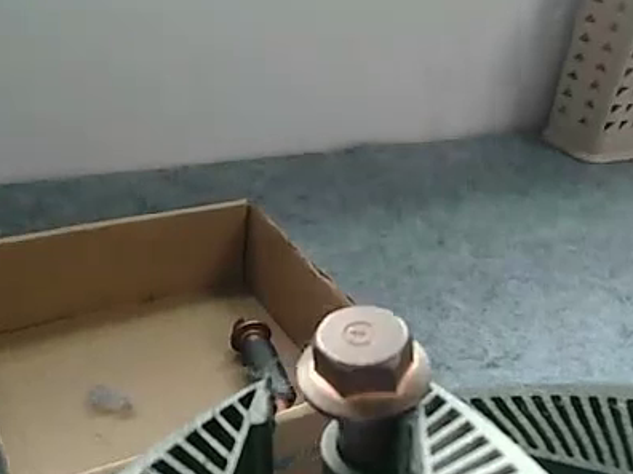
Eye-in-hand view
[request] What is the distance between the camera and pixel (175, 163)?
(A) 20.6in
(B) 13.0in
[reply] A
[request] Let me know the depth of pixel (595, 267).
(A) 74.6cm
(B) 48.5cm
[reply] B
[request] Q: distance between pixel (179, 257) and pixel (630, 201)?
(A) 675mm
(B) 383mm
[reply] B
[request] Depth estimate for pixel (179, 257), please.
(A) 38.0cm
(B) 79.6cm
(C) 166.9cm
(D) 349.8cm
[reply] A
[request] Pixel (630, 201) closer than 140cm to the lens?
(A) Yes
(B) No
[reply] A
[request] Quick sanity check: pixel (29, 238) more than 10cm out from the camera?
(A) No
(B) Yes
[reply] B
